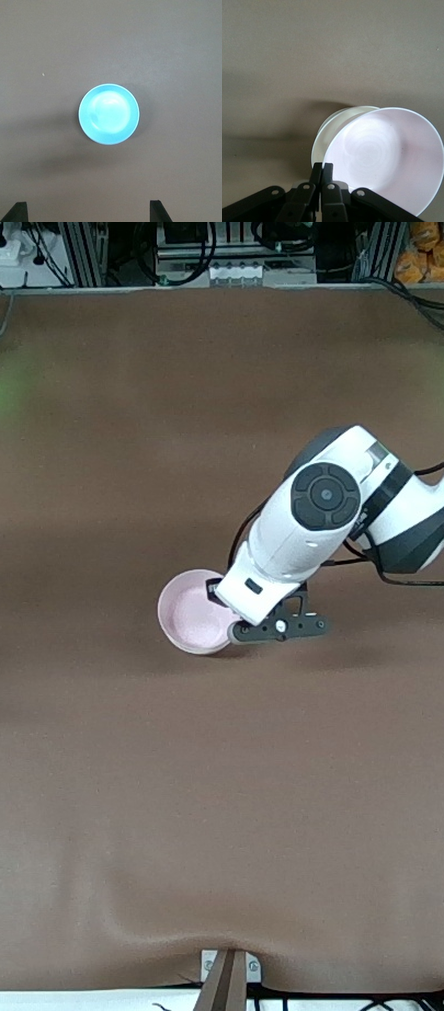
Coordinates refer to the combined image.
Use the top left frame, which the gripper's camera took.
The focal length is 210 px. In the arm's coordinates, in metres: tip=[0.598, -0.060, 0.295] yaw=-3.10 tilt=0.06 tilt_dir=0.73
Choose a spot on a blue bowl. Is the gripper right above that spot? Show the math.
Blue bowl: pixel (109, 113)
Going straight down, the gripper lands at: (102, 136)
Gap right in the image ≈ 0.014 m
Gap up in the image ≈ 0.047 m
Image right, in the arm's axes = (cos(yaw), sin(yaw)) = (cos(-3.10), sin(-3.10)) = (-0.999, -0.042)
Image up, in the arm's axes = (-sin(yaw), cos(yaw)) = (0.042, -0.999)
Move = gap right × image right + gap up × image up = 0.014 × (-0.999, -0.042) + 0.047 × (0.042, -0.999) = (-0.012, -0.048) m
Goal = tip + move = (0.598, -0.060) + (-0.012, -0.048) = (0.586, -0.108) m
Length of the move = √((-0.012)² + (-0.048)²) = 0.049 m
Lined up (within 0.02 m)? 0.049 ≥ 0.02, so no
